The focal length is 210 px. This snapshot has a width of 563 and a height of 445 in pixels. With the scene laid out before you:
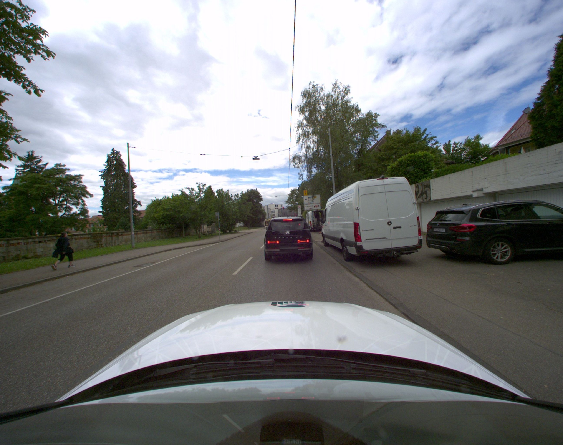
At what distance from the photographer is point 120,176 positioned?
46.6m

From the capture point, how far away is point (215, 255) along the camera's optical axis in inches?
412

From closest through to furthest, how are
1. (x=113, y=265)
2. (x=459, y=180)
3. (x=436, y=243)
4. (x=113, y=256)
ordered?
(x=436, y=243) < (x=113, y=265) < (x=459, y=180) < (x=113, y=256)

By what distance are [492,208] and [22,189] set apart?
55.5 meters

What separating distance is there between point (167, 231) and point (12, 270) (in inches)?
789

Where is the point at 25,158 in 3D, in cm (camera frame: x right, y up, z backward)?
(-1080, 256, -877)

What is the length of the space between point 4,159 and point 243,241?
12876 millimetres

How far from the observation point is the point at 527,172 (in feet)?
26.4

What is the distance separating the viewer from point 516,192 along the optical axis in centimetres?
903

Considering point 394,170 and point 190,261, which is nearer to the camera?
point 190,261

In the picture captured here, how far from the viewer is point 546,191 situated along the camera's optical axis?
7972 mm

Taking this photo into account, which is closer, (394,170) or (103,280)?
(103,280)

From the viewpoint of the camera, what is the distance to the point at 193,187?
23564 millimetres

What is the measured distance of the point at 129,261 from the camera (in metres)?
11.0

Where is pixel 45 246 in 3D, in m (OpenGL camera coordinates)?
(-14.98, -1.57, -13.16)

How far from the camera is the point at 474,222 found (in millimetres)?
5683

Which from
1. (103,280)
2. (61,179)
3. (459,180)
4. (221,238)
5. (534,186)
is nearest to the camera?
(103,280)

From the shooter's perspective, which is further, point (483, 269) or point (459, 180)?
point (459, 180)

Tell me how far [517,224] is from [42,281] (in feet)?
48.7

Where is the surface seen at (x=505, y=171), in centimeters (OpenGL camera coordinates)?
(926, 208, -885)

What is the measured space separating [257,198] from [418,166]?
174ft

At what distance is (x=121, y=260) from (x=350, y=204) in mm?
11768

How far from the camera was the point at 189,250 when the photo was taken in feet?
47.0
